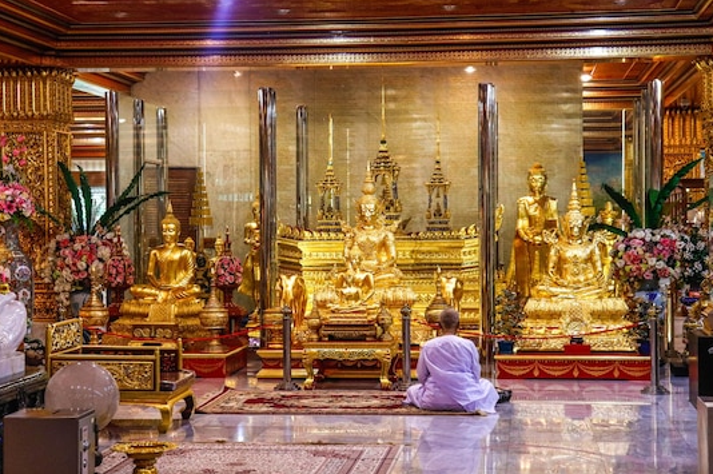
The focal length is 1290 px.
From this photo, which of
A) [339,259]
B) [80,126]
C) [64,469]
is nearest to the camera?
[64,469]

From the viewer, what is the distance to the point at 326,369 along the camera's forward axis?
37.5 feet

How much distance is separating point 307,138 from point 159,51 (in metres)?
2.46

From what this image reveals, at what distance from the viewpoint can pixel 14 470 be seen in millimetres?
6278

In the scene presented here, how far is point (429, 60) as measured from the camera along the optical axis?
12107mm

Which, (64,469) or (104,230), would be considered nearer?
(64,469)

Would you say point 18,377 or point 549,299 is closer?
point 18,377

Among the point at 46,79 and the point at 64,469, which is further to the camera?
the point at 46,79

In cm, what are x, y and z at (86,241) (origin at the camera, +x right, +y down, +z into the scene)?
(-254, 4, 1208)

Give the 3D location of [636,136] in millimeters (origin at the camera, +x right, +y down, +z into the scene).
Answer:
(2936, -1051, 13537)

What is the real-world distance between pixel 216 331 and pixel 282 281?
0.80m

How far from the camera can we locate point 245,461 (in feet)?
25.1

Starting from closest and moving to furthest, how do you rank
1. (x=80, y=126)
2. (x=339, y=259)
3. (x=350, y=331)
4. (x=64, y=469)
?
(x=64, y=469) → (x=350, y=331) → (x=339, y=259) → (x=80, y=126)

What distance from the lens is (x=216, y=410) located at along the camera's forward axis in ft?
31.9

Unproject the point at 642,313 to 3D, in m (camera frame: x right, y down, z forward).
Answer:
(2.61, 0.69, 11.76)

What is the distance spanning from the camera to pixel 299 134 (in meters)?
14.1

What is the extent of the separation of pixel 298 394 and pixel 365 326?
35.2 inches

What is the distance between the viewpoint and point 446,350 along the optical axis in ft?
31.5

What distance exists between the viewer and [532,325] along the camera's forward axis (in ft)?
40.3

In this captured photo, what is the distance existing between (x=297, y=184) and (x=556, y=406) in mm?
5067

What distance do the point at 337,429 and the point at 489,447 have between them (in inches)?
49.9

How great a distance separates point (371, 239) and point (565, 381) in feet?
7.70

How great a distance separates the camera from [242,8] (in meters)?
11.4
